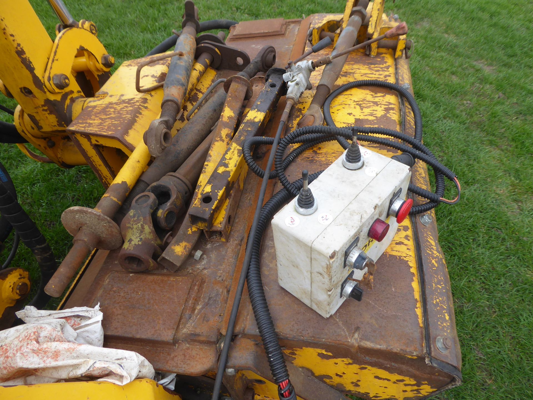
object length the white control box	268 mm
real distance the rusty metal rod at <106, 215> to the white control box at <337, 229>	499 mm
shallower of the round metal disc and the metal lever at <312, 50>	the round metal disc
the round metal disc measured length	130 mm
